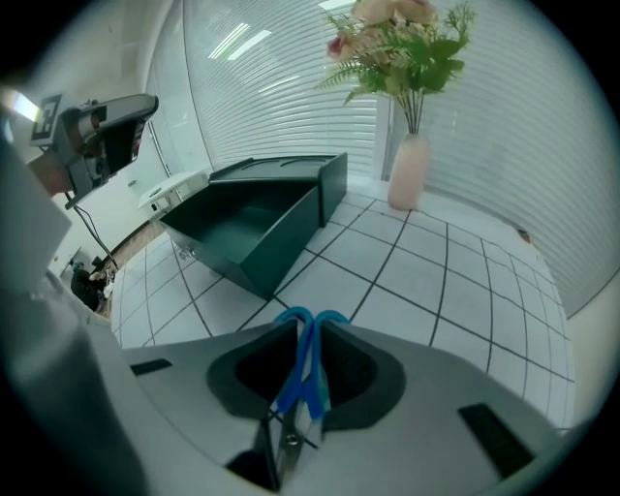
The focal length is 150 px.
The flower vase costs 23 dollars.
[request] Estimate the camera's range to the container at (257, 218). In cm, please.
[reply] 23.9 centimetres
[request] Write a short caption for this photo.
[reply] A gripper with scissors in front of an open green box and a vase of flowers.
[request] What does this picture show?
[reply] A wide-angle view from a gripper holding blue-handled scissors, facing an open dark green drawer box and a pink vase of flowers on a white tiled surface.
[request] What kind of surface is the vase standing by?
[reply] A white surface with a dark grid pattern
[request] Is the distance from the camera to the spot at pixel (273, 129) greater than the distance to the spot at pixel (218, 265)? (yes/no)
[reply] Yes
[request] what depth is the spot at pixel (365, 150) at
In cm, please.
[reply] 36.0 centimetres
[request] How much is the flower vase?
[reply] 23 dollars
